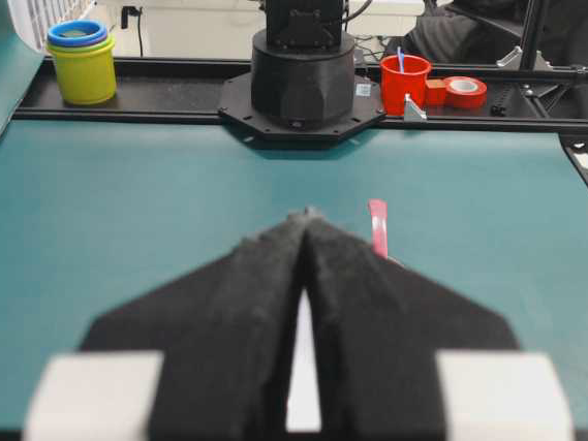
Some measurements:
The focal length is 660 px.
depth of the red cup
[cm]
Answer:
About 81.5 cm
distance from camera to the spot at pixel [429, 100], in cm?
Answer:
About 84.3 cm
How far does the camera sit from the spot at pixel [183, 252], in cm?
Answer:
About 57.4 cm
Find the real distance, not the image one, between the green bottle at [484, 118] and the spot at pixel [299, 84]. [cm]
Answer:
No green bottle in this image
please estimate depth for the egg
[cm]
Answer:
Not found
